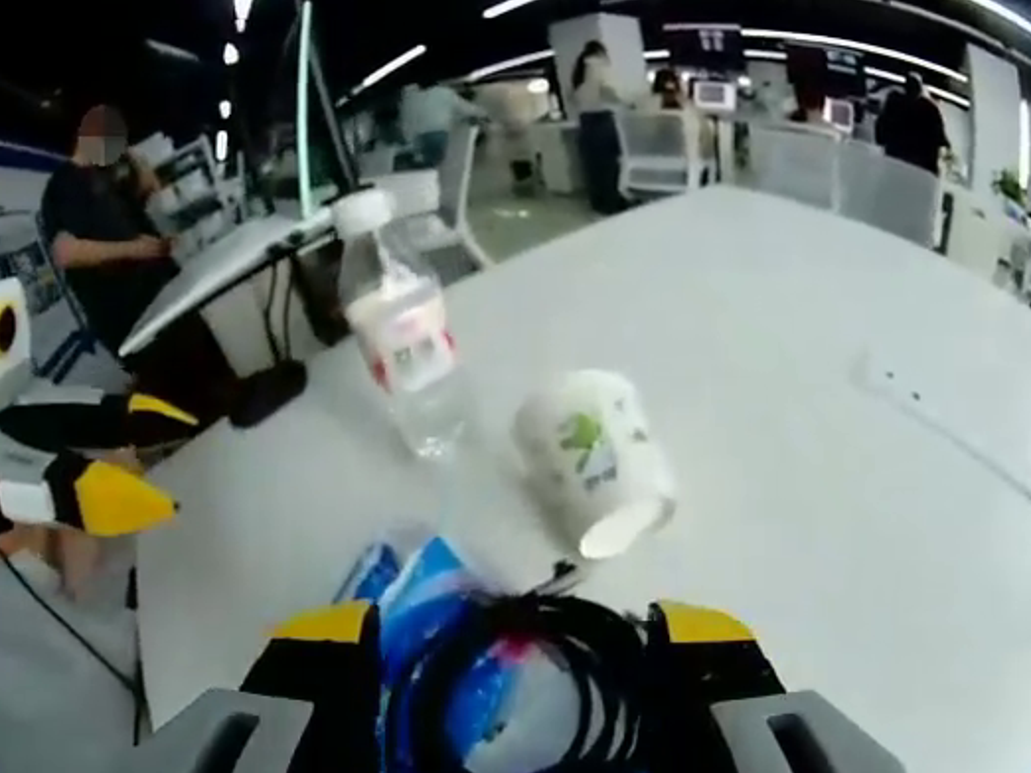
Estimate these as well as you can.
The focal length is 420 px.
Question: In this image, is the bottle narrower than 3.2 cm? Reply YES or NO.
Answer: NO

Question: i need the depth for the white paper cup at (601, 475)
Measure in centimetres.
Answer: 18.2

